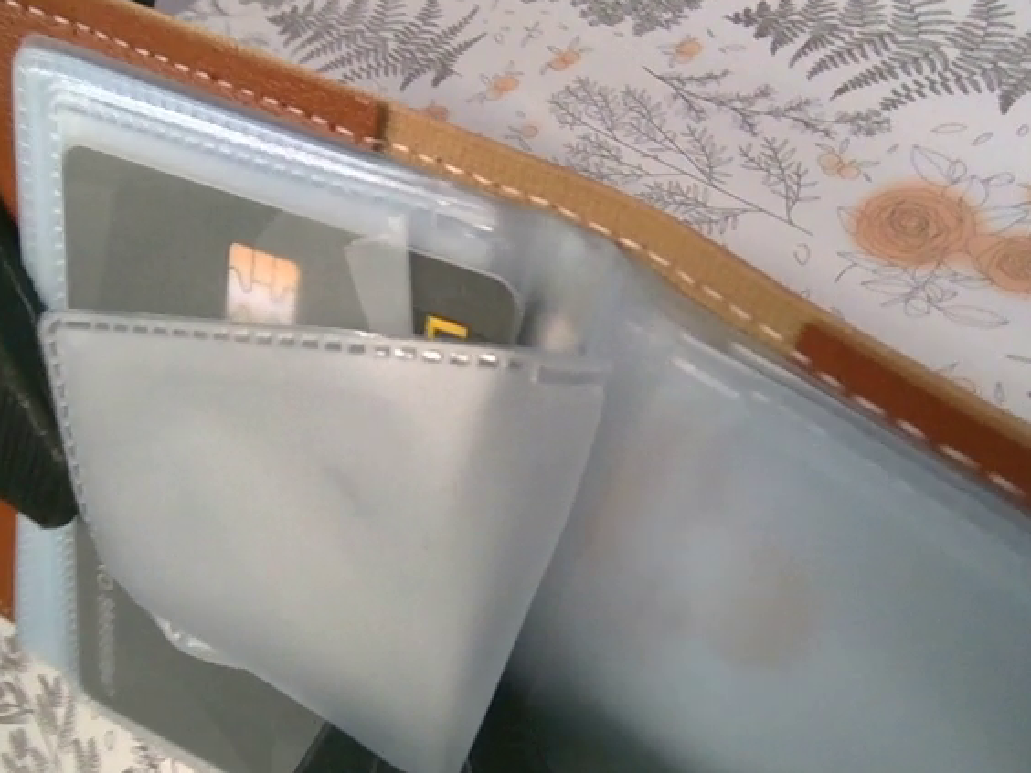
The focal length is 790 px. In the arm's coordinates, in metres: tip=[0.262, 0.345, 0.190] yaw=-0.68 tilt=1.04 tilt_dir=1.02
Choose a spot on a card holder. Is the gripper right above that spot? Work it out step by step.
Card holder: at (346, 468)
Where the gripper would land: (432, 700)
Offset right in the image: about 0.000 m
Offset up in the image: about 0.014 m
Image right, in the arm's axes = (cos(yaw), sin(yaw)) = (cos(-0.68), sin(-0.68)) = (0.778, -0.629)
Image up, in the arm's axes = (-sin(yaw), cos(yaw)) = (0.629, 0.778)
Move = offset right * image right + offset up * image up = 0.000 * (0.778, -0.629) + 0.014 * (0.629, 0.778) = (0.009, 0.011) m
Target = tip + move = (0.262, 0.345) + (0.009, 0.011) = (0.271, 0.356) m
Length of the move = sqrt(0.009^2 + 0.011^2) = 0.014 m
Lined up (within 0.02 m)? 0.014 < 0.02, so yes
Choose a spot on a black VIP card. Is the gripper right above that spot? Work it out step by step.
Black VIP card: at (183, 249)
Where the gripper would land: (432, 700)
Offset right in the image: about -0.017 m
Offset up in the image: about 0.038 m
Image right, in the arm's axes = (cos(yaw), sin(yaw)) = (cos(-0.68), sin(-0.68)) = (0.778, -0.629)
Image up, in the arm's axes = (-sin(yaw), cos(yaw)) = (0.629, 0.778)
Move = offset right * image right + offset up * image up = -0.017 * (0.778, -0.629) + 0.038 * (0.629, 0.778) = (0.011, 0.040) m
Target = tip + move = (0.262, 0.345) + (0.011, 0.040) = (0.273, 0.385) m
Length of the move = sqrt(0.011^2 + 0.040^2) = 0.041 m
Lined up (within 0.02 m)? 0.041 >= 0.02, so no
